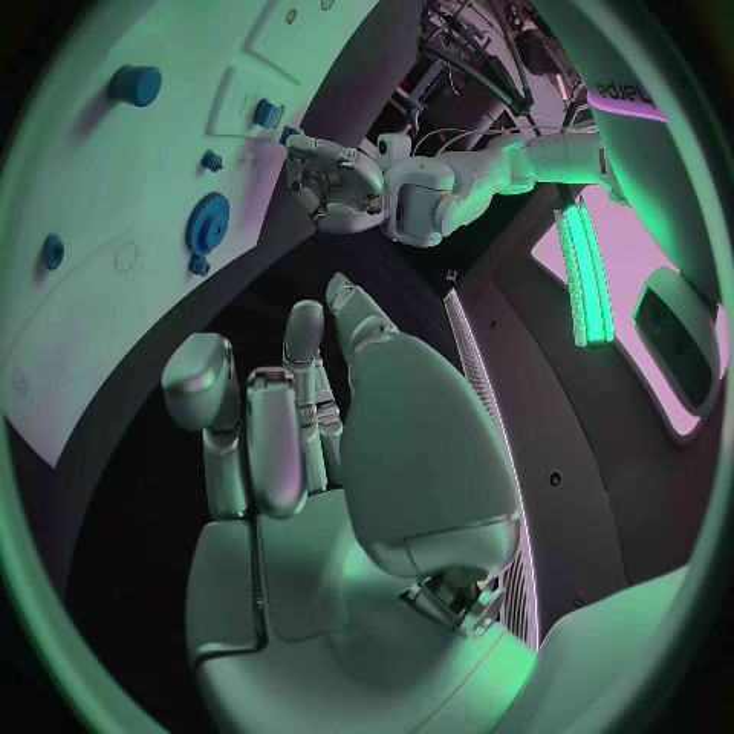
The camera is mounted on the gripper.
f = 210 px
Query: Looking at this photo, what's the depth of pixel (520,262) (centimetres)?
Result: 178.3 cm
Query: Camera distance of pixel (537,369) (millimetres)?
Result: 1300 mm
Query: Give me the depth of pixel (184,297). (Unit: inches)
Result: 8.4 in
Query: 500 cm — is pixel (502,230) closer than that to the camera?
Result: yes
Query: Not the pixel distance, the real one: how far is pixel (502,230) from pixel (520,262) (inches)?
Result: 29.1 in
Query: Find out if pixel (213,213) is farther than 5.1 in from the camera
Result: yes
